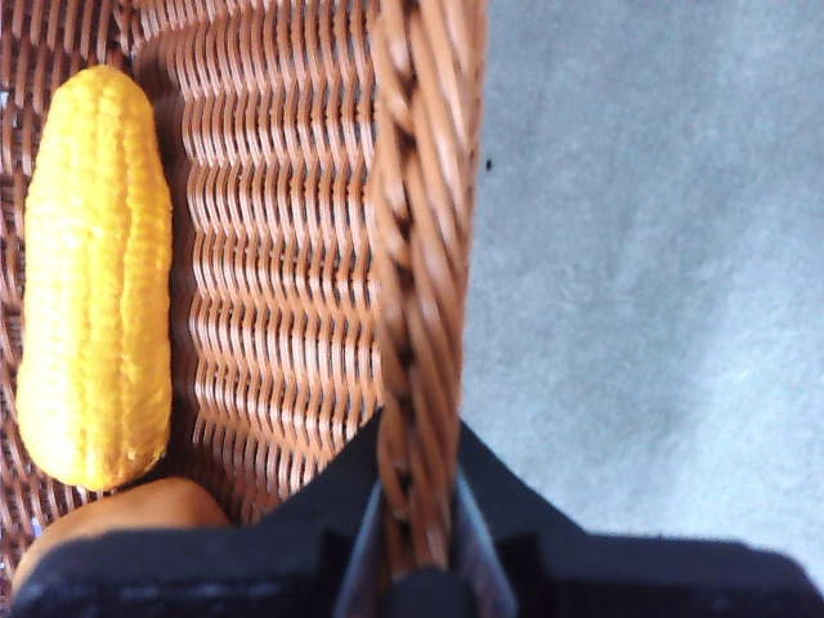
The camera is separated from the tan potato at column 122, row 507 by 19.8 centimeters.
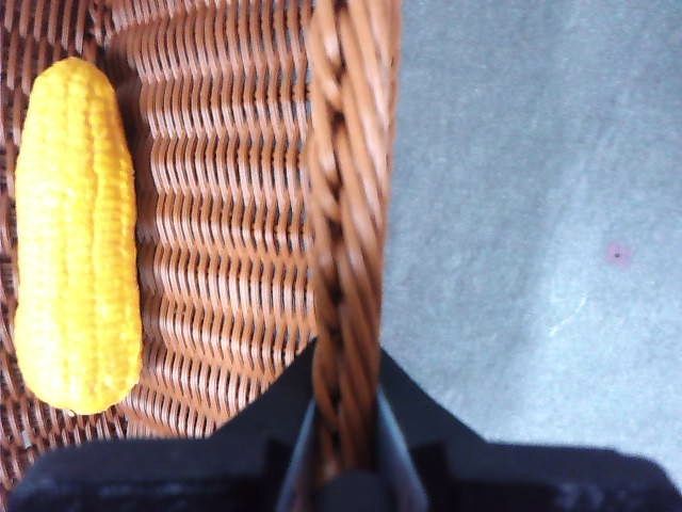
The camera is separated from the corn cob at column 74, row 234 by 19.1 centimeters.
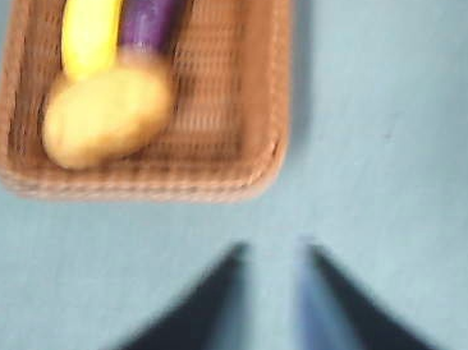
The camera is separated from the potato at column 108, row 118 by 38.5 centimeters.
